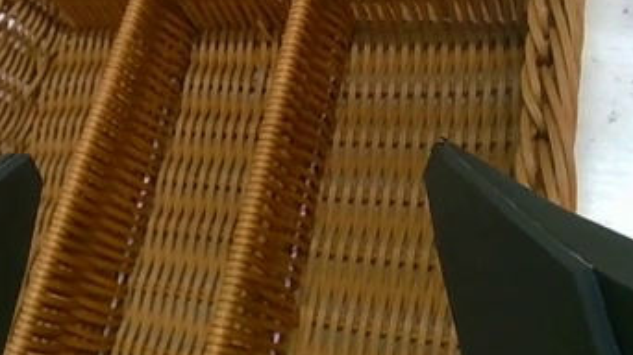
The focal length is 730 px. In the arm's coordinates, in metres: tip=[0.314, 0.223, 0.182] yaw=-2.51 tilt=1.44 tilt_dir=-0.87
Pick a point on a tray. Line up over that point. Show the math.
Tray: at (234, 337)
Where the gripper would land: (430, 316)
Gap right in the picture ~ -0.058 m
Gap up in the picture ~ -0.010 m
Picture right, in the arm's axes = (cos(yaw), sin(yaw)) = (cos(-2.51), sin(-2.51)) = (-0.807, -0.590)
Picture up, in the arm's axes = (-sin(yaw), cos(yaw)) = (0.590, -0.807)
Move = gap right * picture right + gap up * picture up = -0.058 * (-0.807, -0.590) + (-0.010) * (0.590, -0.807) = (0.041, 0.042) m
Goal = tip + move = (0.314, 0.223) + (0.041, 0.042) = (0.355, 0.265) m
Length of the move = sqrt(0.041**2 + 0.042**2) = 0.059 m
Lined up to begin with (within 0.02 m)? 0.059 >= 0.02, so no
